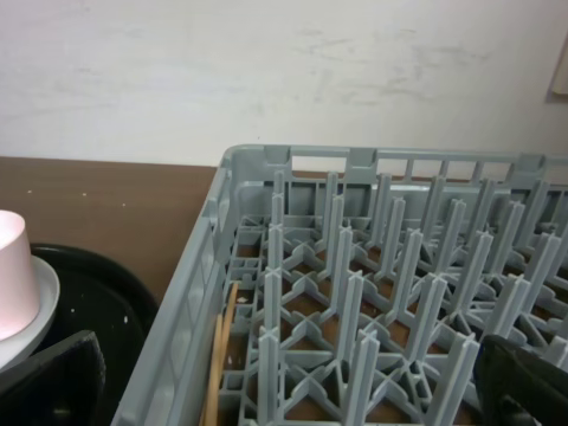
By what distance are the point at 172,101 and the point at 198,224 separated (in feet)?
1.231

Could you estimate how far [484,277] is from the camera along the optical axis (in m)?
0.377

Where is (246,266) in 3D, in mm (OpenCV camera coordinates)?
(-37, 54, 384)

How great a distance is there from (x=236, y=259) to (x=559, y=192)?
0.386m

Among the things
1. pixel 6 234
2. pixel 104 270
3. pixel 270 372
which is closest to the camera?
pixel 270 372

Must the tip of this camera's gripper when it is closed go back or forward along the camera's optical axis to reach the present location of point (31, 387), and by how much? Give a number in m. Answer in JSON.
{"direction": "back", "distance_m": 0.025}

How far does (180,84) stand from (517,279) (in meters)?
0.507

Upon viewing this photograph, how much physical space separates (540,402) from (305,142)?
553 millimetres

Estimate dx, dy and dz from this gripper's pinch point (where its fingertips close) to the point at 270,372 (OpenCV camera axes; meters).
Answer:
(-0.007, 0.054, 0.119)

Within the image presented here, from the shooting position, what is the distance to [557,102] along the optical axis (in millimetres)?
550

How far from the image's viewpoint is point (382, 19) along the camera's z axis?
51.5 cm

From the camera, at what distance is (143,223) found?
474mm

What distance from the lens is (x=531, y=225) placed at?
0.434 meters

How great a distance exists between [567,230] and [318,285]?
0.226 meters

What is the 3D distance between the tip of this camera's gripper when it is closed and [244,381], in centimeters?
19.1

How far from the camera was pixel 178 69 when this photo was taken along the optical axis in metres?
0.564

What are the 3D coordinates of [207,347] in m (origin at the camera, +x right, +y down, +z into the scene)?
(-0.054, 0.095, 0.272)

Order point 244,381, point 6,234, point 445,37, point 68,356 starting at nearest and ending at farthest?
point 68,356 < point 244,381 < point 6,234 < point 445,37

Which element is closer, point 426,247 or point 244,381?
point 244,381

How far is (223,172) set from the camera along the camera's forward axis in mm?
362

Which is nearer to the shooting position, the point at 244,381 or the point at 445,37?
the point at 244,381

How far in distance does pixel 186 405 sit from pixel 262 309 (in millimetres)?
125

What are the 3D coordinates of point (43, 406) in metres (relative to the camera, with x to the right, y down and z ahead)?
(-0.047, 0.037, 0.074)

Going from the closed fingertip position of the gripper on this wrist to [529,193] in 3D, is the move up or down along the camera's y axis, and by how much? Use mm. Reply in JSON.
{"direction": "up", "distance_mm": 58}

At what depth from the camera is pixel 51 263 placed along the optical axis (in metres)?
0.377

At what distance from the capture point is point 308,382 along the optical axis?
26.6cm

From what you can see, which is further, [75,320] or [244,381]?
[75,320]
